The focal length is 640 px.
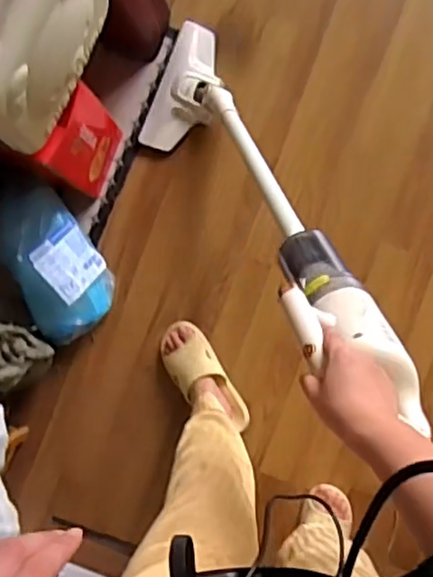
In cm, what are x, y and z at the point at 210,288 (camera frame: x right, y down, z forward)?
(-1.1, 0.2, 135.5)

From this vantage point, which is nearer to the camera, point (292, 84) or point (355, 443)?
point (355, 443)

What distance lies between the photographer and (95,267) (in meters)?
1.317

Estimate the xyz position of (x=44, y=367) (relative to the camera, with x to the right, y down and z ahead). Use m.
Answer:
(-0.335, 0.156, 1.277)

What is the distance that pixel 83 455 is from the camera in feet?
4.431

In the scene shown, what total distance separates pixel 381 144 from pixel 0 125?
2.490 ft

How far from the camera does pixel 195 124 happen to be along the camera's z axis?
1.349 meters

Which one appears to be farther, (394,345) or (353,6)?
(353,6)

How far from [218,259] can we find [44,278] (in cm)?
35.1

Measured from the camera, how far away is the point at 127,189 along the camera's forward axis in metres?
1.381

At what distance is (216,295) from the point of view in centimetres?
135.3

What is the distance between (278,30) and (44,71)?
1.957 feet

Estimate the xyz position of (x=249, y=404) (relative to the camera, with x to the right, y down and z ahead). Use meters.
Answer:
(0.070, 0.243, 1.320)

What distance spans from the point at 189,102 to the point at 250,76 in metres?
0.138

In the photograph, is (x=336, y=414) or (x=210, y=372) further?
(x=210, y=372)

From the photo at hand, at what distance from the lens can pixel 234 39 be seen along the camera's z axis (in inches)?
53.11

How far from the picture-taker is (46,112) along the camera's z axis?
0.998m

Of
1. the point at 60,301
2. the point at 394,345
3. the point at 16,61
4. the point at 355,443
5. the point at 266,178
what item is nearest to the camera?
the point at 355,443

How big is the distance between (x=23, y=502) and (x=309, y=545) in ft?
2.062

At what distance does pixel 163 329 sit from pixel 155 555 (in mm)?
713

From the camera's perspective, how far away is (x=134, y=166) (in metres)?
1.379

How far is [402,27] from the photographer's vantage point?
4.351ft

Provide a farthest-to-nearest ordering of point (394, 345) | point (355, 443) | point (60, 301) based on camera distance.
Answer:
point (60, 301)
point (394, 345)
point (355, 443)
